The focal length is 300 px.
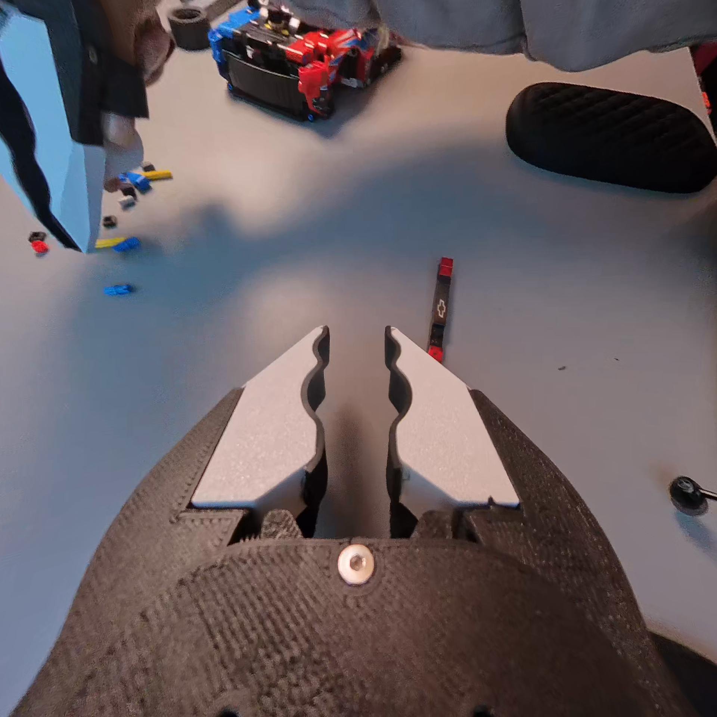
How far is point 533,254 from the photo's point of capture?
0.747ft

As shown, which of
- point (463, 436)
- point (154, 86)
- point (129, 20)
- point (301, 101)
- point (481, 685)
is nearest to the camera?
point (481, 685)

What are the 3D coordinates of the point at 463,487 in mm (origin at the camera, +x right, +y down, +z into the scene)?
(23, 28, 66)

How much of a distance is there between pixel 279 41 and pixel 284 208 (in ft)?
0.50

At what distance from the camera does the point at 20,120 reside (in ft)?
0.49

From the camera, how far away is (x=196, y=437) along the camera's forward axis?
0.08 m

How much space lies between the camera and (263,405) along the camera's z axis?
0.289 feet

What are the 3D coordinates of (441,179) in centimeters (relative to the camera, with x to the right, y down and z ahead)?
(7.2, -15.5, 26.1)

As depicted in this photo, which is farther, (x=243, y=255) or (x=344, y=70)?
(x=344, y=70)

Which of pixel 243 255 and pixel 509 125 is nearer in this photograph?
pixel 243 255

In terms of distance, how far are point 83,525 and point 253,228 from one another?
20.1cm

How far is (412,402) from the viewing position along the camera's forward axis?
9.0cm

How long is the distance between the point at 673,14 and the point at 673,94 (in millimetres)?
271

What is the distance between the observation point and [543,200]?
256 millimetres

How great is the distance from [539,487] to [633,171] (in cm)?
33.7

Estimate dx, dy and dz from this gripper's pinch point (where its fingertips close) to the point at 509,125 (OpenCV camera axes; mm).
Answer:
(146, -210, 138)

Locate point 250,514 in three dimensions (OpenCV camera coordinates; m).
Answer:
(-0.022, 0.032, 0.062)

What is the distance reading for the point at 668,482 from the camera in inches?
6.32

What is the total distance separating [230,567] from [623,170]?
38.3 centimetres

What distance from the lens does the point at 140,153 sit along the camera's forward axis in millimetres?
187

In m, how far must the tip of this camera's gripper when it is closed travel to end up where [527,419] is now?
0.11

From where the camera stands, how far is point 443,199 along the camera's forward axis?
25.0 centimetres

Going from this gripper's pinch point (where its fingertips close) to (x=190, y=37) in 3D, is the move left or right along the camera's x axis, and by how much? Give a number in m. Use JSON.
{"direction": "left", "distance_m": 0.183}

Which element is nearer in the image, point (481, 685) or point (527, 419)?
point (481, 685)

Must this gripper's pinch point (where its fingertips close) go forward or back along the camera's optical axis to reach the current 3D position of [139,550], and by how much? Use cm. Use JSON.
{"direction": "back", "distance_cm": 9.8}

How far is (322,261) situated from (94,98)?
0.433 ft

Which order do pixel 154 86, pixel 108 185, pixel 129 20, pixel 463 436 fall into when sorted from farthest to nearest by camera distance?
pixel 154 86
pixel 108 185
pixel 129 20
pixel 463 436
